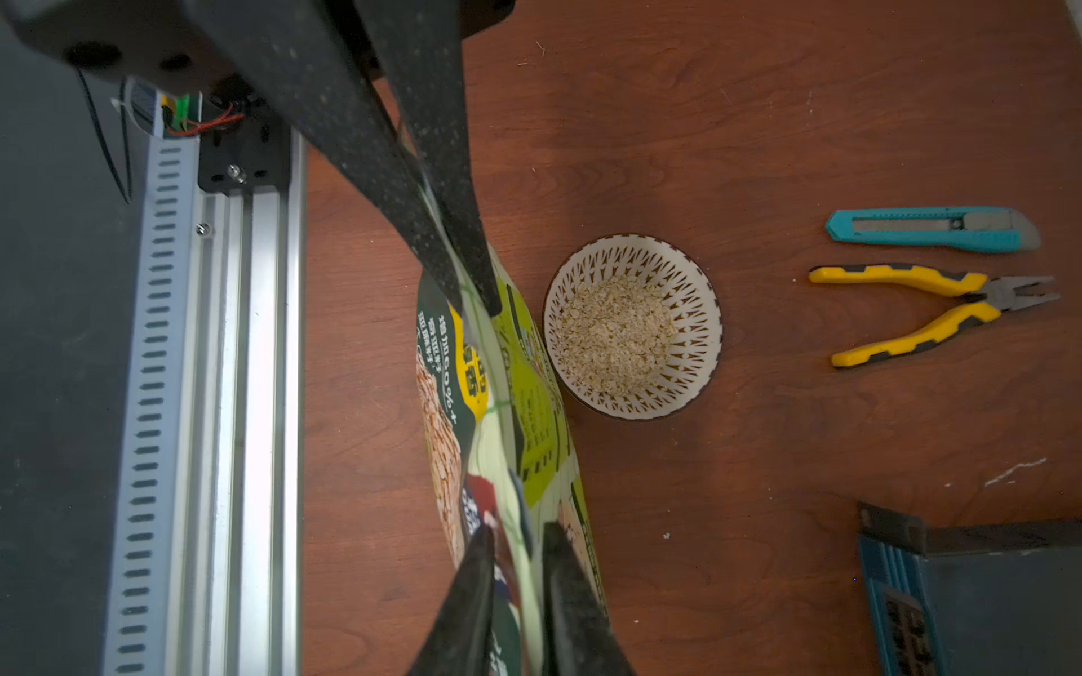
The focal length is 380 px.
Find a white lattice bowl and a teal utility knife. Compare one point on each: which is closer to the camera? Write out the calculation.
White lattice bowl: at (644, 257), depth ≈ 27.1 cm
Teal utility knife: at (971, 228), depth ≈ 30.3 cm
Depths: 27.1 < 30.3
Answer: white lattice bowl
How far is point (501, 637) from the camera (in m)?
0.082
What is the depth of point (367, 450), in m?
0.282
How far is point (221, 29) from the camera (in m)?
0.063
